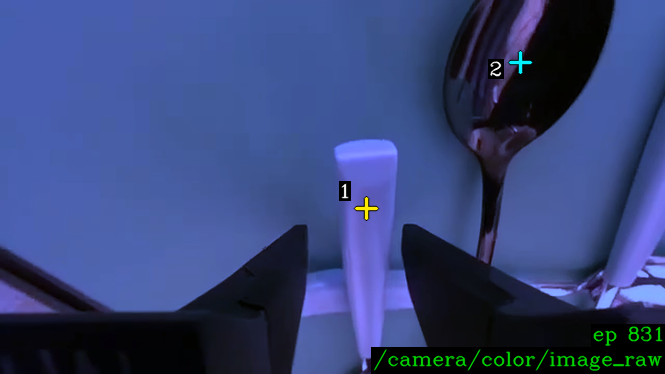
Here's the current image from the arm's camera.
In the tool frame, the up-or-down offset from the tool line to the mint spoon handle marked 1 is 1.7 centimetres up.
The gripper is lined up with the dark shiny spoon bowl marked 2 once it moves 3.5 centimetres to the right and 5.5 centimetres up.
